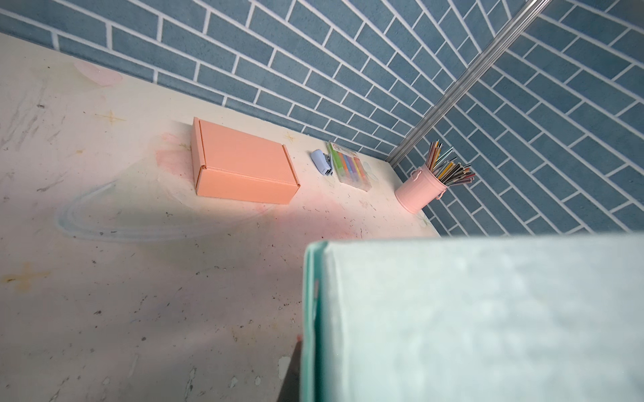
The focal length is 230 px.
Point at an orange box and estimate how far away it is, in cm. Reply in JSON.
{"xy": [242, 166], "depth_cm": 32.9}
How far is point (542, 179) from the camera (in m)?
0.59
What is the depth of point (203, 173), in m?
0.29
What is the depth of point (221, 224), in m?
0.30
